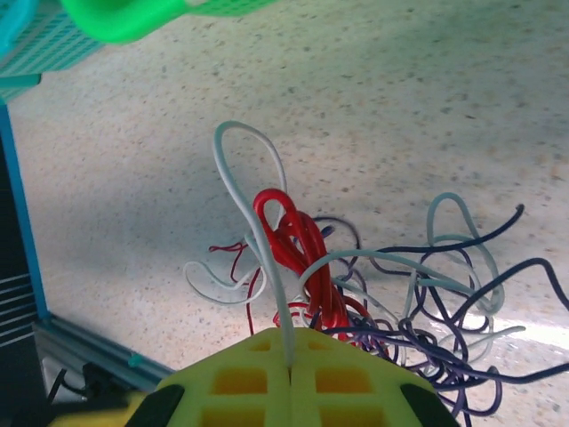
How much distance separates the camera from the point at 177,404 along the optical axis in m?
0.058

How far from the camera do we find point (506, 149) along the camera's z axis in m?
0.162

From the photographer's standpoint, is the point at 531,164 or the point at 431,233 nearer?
the point at 531,164

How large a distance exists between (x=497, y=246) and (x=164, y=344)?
1.083 feet

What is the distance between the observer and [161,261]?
13.64 inches

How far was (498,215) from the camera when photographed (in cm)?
16.9

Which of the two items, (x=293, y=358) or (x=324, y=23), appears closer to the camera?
(x=293, y=358)

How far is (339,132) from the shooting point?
0.211m

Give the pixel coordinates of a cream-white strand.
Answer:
(284, 329)

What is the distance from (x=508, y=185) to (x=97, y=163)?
1.291ft

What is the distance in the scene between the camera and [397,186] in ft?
0.642

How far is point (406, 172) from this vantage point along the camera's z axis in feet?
0.627

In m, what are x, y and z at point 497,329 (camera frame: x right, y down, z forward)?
(0.109, 0.058, 0.177)

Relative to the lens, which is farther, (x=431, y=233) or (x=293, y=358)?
(x=431, y=233)

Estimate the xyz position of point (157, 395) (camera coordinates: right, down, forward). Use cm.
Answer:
(-2.3, 3.1, 6.1)

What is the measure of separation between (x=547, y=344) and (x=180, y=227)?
10.79 inches

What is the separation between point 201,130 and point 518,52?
0.214 m

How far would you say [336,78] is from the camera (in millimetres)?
206
